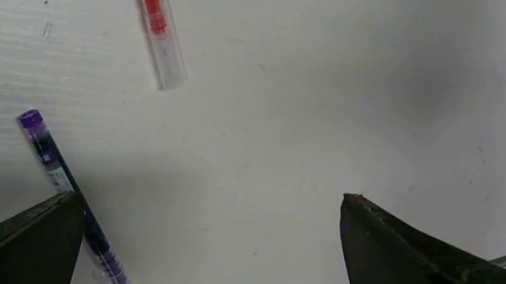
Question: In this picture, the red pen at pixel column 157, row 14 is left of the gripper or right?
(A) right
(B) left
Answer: (B)

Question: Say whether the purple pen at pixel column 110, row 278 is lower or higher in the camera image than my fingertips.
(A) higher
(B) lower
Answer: (B)

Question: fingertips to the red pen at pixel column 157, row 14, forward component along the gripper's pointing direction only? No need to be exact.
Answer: 4 in

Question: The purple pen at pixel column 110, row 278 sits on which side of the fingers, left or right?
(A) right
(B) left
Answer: (B)

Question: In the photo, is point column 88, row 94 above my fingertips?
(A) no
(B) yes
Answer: (B)

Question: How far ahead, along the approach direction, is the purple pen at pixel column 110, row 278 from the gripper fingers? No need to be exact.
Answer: 1 in

